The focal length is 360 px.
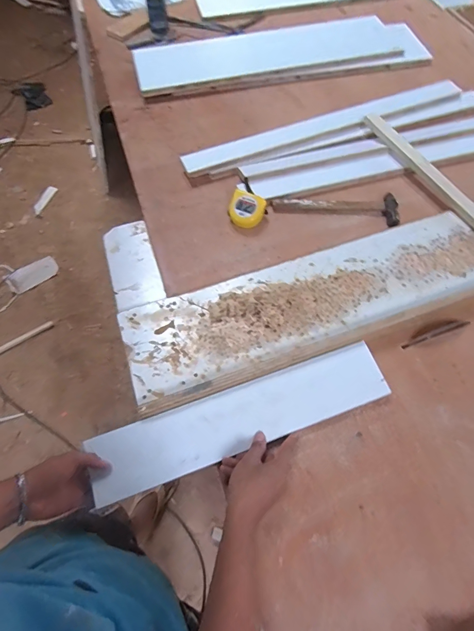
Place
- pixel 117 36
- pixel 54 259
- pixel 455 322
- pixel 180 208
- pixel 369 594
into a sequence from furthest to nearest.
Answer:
pixel 54 259
pixel 117 36
pixel 180 208
pixel 455 322
pixel 369 594

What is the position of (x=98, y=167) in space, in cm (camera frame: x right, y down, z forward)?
(-77.8, -83.3, 201.4)

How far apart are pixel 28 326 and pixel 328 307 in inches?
55.09

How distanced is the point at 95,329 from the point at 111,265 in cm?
91.7

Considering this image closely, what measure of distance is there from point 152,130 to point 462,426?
0.986 m

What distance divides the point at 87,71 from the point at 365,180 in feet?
4.695

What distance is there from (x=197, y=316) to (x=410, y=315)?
394mm

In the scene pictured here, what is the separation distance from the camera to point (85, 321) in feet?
5.324

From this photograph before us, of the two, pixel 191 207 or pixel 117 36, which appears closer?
pixel 191 207

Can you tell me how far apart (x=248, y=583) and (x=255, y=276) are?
0.505 meters

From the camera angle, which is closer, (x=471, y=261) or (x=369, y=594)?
(x=369, y=594)

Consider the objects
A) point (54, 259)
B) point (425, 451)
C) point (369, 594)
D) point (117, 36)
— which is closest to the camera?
point (369, 594)

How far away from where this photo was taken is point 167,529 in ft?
4.161

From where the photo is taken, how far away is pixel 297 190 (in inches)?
34.64

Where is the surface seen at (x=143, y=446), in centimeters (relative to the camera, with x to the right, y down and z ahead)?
(-15.0, 21.0, 57.6)

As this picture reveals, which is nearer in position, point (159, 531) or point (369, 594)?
point (369, 594)

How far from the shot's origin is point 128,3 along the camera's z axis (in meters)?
1.311

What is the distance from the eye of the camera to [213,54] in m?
1.129

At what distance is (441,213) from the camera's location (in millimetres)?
821

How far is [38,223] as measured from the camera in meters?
1.838

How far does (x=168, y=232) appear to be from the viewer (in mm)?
815

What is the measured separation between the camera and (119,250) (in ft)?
2.585

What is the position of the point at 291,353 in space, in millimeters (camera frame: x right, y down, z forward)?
(97, 68, 634)
